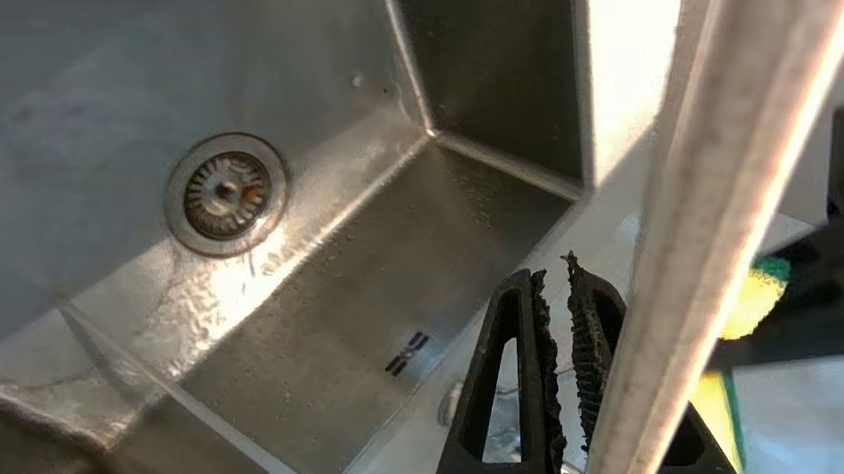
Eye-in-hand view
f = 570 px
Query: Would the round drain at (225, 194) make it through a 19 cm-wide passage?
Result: yes
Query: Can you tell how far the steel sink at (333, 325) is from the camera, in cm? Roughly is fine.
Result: I'd estimate 56 cm.
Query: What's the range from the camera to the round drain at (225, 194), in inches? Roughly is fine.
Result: It's roughly 20 in from the lens.
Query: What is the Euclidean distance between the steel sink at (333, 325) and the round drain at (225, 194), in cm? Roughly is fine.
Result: About 15 cm, straight-line.
